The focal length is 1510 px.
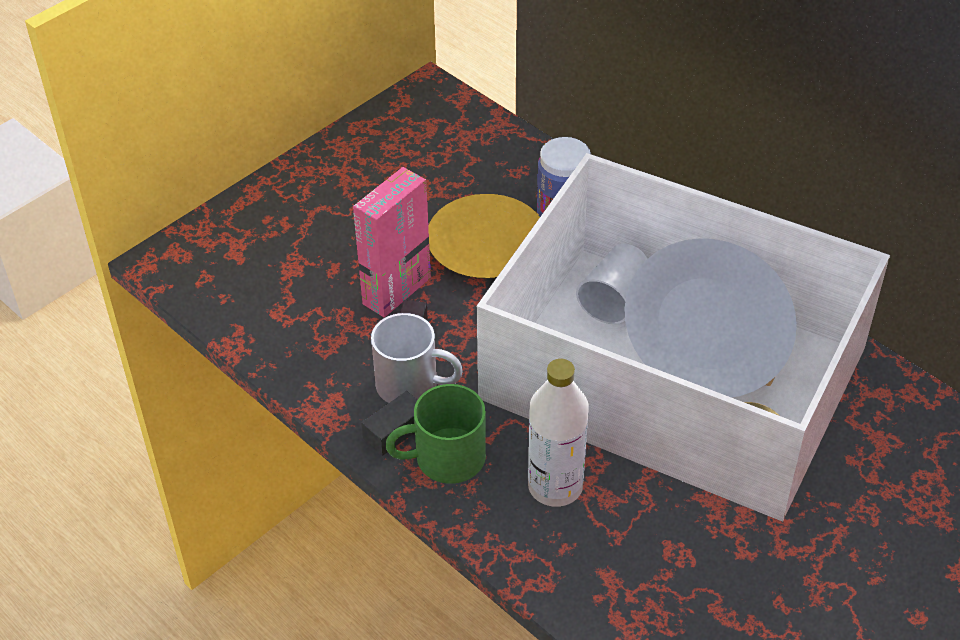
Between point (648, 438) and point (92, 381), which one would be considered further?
point (92, 381)

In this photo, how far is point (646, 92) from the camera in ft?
7.673

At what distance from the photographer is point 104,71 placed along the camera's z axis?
1860mm

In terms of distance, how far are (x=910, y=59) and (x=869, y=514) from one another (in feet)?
1.941

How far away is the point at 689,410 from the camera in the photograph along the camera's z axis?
1.697 metres

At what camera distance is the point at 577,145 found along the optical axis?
201.7 cm

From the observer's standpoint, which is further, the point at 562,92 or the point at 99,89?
the point at 562,92

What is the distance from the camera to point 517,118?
7.349 feet

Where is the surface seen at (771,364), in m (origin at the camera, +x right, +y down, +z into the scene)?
(0.349, 0.053, 1.809)

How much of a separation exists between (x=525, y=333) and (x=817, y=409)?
1.115 feet

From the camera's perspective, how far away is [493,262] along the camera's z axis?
6.673 ft

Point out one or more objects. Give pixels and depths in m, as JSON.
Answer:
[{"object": "box", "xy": [393, 241], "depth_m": 1.898}, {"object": "plate", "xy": [711, 316], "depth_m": 1.843}]

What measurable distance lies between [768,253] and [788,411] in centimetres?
19.9

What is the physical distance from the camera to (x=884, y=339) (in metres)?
2.252

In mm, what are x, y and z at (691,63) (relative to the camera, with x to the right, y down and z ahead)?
(312, -379, 2228)

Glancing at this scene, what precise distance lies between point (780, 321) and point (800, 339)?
11.6 cm

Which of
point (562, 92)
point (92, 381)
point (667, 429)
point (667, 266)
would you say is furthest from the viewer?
point (92, 381)

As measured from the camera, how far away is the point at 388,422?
1.814m
